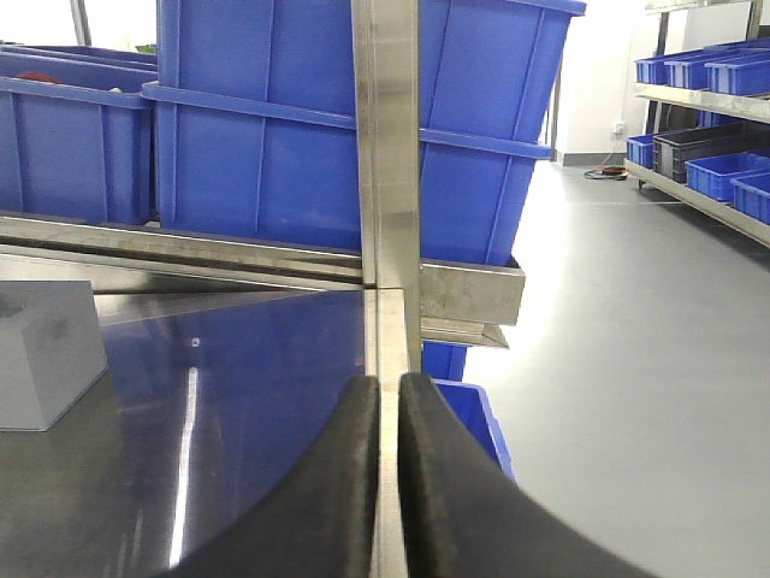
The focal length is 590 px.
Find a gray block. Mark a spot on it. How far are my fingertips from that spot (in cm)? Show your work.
Where the fingertips would meet: at (383, 416), depth ≈ 12.0 cm
Gray block: at (52, 348), depth ≈ 43.3 cm
Forward = object depth - fingertip depth = 43.3 - 12.0 = 31.3 cm
Right of the fingertips ≈ -23.9 cm
Down from the fingertips ≈ 2.8 cm
Distance = √(forward² + right² + down²) = √(31.3² + (-23.9)² + 2.8²) = 39.5 cm
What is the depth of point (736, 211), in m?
3.037
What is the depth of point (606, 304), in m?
2.523
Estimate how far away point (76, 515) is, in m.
0.345
